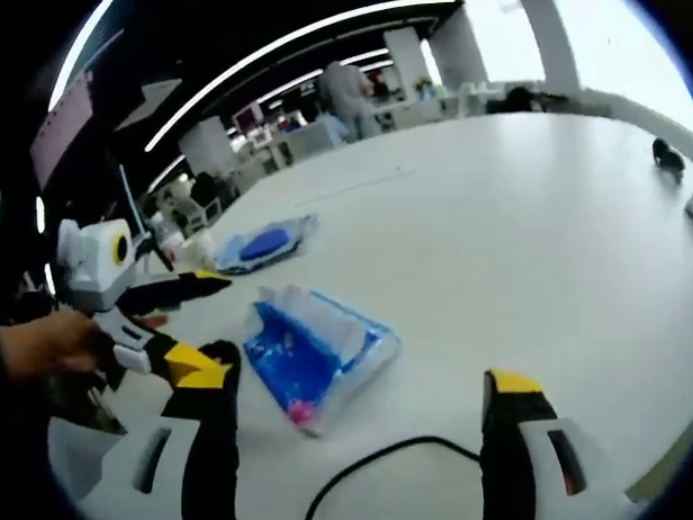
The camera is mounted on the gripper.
- depth from camera for the spot at (384, 423)
Answer in millimeters.
= 137
- The spot at (239, 339) vs the spot at (540, 321), which is nearer the lens?
= spot at (540, 321)
- Does the spot at (410, 190) fall at a range of less than 240 mm from the camera? Reply YES or NO.
= NO
- Estimate the distance from the camera to the spot at (410, 324). Answer in millimeters.
= 196
- does the spot at (515, 114) exceed 500 mm in distance from the camera
Reply YES or NO.
= YES
- what depth is the spot at (435, 74) at
Answer in millimeters.
= 3964
